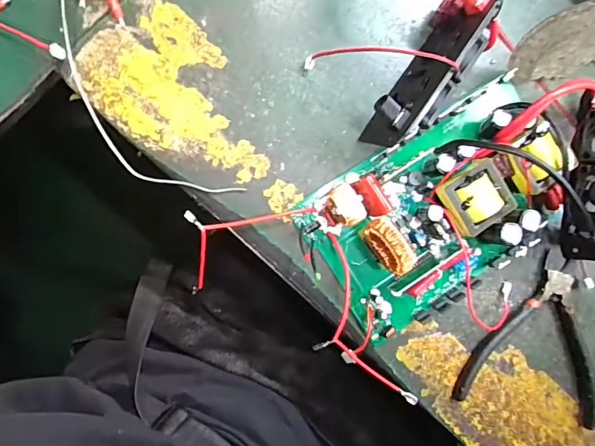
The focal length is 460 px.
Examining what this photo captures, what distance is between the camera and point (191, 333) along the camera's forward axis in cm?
40.6

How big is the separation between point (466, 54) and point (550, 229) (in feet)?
0.535

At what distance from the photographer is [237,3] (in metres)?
0.341

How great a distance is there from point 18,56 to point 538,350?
1.514ft

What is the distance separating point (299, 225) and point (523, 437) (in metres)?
0.256

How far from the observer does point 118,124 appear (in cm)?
33.1

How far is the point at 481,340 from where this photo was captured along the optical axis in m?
0.365

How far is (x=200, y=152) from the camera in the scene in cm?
34.0

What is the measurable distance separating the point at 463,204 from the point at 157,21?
0.855 ft

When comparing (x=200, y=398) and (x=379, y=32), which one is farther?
(x=200, y=398)

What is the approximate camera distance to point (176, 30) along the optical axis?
0.336 m

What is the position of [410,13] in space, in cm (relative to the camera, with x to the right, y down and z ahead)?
(9.0, -16.6, 35.8)

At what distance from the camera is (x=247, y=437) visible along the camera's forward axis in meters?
0.375

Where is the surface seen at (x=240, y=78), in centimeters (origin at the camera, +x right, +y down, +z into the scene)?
(-4.3, -10.8, 34.3)

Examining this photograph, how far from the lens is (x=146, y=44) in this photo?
1.093 ft

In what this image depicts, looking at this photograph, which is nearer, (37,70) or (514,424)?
(37,70)

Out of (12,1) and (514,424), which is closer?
(12,1)

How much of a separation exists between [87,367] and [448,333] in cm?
32.1

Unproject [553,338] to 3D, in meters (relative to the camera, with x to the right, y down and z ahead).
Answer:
(0.214, 0.096, 0.375)

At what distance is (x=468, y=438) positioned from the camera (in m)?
0.367
